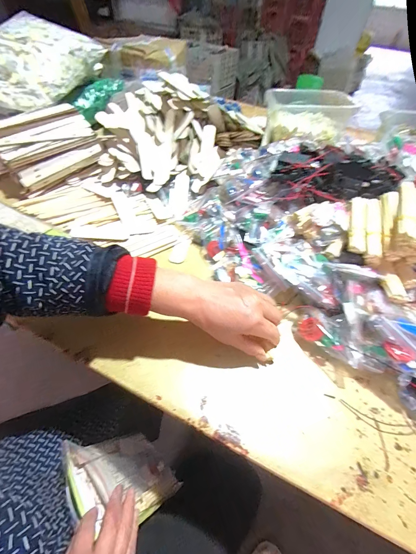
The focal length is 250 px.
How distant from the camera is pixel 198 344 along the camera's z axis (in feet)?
1.167

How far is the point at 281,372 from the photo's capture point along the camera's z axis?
1.122 ft

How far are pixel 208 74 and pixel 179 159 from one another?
234.0cm

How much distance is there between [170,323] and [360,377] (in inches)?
10.91

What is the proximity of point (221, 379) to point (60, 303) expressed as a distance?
216mm

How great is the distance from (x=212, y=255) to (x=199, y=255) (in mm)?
26

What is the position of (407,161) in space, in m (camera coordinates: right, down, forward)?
(0.421, -0.245, 0.521)

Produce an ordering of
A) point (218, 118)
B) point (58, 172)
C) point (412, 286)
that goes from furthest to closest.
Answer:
point (218, 118), point (58, 172), point (412, 286)

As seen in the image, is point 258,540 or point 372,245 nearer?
point 372,245

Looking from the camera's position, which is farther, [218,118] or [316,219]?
[218,118]

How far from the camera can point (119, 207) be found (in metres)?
0.523

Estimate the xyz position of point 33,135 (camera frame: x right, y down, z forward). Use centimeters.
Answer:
(-37.7, -30.6, 53.3)

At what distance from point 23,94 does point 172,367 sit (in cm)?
73.9

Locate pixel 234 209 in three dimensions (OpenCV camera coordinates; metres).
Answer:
(0.052, -0.135, 0.493)

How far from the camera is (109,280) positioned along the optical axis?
0.273 metres

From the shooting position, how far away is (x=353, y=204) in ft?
1.299

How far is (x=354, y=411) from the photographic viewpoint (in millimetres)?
310

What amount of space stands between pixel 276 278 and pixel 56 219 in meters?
0.444

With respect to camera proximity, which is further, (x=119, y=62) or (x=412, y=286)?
(x=119, y=62)

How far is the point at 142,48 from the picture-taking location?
826 millimetres

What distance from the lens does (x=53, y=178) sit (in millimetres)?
547

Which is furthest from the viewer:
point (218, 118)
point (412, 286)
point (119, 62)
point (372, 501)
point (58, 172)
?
point (119, 62)

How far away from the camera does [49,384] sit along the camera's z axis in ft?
3.193
